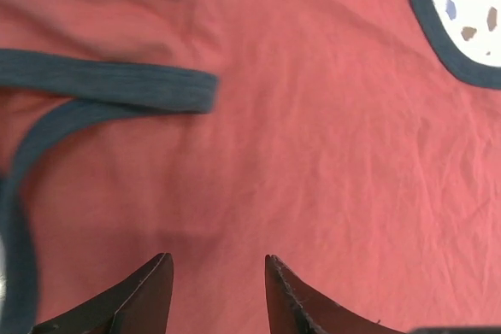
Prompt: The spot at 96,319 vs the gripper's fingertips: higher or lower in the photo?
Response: lower

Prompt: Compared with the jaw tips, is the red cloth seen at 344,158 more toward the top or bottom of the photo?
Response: top

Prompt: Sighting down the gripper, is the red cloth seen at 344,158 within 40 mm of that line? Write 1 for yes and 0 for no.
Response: 0

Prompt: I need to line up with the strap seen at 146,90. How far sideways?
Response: 35 mm left

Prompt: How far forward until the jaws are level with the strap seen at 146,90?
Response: 71 mm

